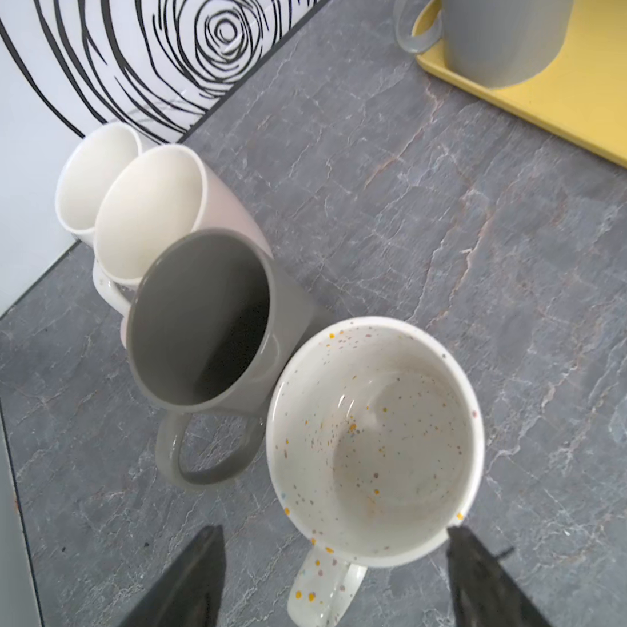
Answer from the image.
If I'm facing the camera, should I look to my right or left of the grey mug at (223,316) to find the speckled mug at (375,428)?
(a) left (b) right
a
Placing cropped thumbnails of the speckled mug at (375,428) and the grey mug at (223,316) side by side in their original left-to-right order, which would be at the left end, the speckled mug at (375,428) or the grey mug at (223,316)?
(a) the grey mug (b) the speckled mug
a
